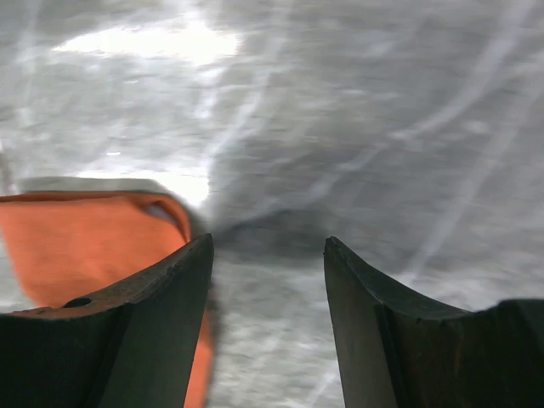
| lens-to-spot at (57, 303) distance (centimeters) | 16 |
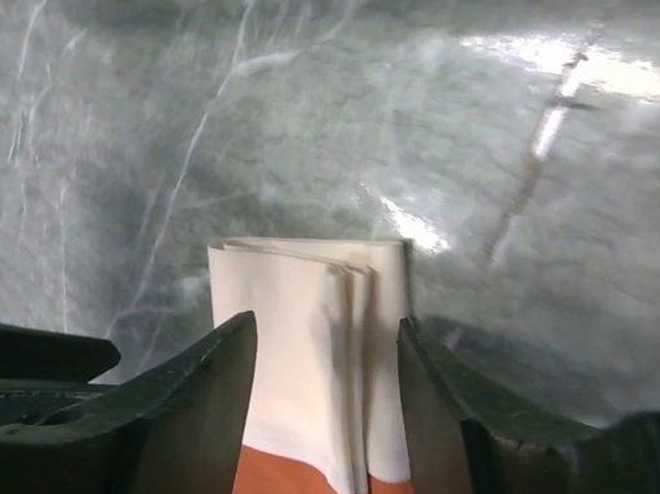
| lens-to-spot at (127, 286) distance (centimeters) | 25 |
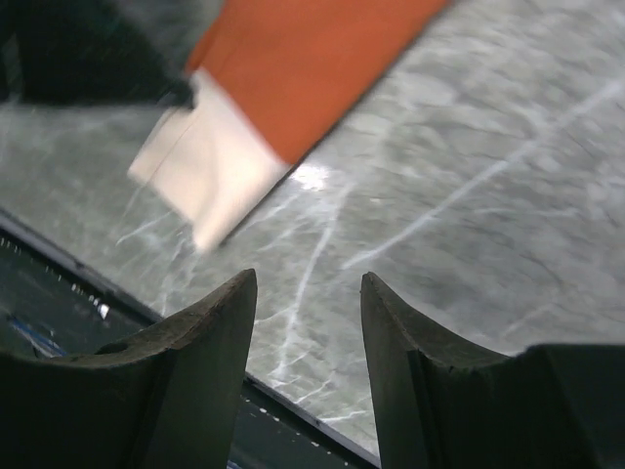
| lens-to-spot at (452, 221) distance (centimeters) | 20 |
